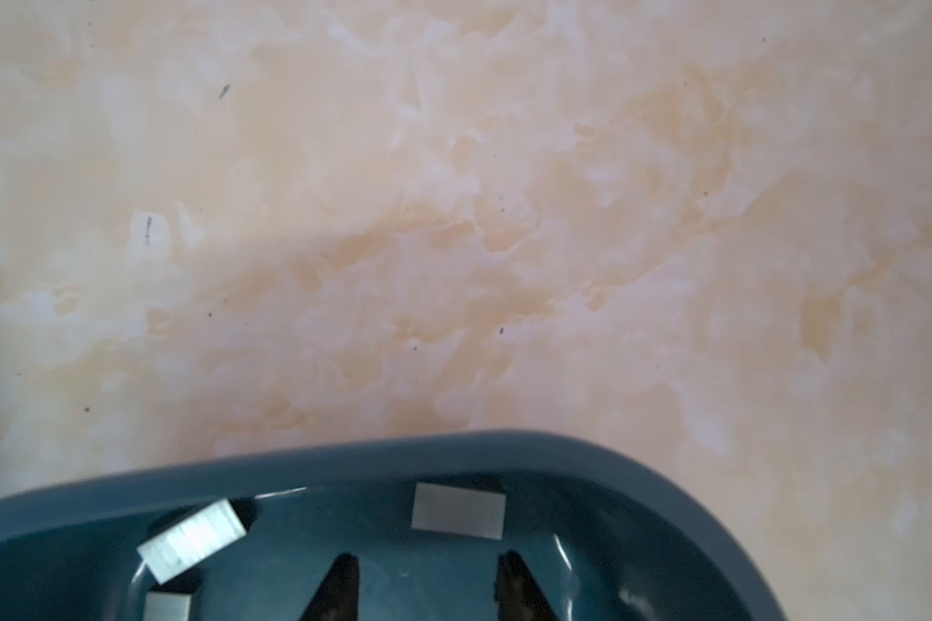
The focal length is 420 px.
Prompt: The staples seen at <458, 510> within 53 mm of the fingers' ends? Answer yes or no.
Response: yes

